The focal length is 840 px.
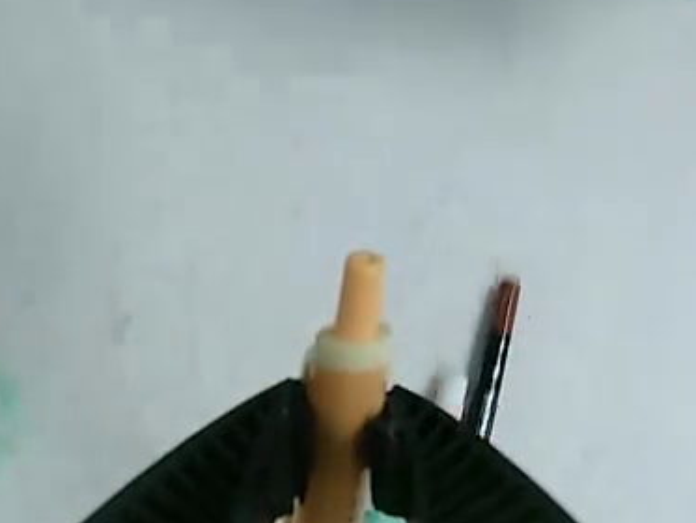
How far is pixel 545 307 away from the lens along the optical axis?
1.143ft

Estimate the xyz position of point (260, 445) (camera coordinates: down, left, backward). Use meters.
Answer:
(0.026, 0.012, -0.118)

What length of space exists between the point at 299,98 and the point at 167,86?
52 mm

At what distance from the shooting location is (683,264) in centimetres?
36.2

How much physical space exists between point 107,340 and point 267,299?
2.39 inches

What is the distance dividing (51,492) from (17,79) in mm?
153

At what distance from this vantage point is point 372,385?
0.13 m

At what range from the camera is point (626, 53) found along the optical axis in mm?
377

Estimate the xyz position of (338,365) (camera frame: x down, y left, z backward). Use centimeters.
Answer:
(1.6, 0.1, -13.2)

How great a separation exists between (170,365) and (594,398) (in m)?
0.17

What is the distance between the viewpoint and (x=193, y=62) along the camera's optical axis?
1.107ft

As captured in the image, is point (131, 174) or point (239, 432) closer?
point (239, 432)

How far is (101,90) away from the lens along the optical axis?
0.33m

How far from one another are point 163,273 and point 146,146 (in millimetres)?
50

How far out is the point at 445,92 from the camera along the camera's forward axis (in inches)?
14.02

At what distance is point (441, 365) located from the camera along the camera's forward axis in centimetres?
33.1

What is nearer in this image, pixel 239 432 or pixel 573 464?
pixel 239 432

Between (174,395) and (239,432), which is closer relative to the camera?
(239,432)

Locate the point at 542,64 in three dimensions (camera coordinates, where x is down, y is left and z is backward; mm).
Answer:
(-86, -84, -367)

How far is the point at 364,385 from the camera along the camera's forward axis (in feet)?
0.44

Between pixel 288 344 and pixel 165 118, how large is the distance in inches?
3.93
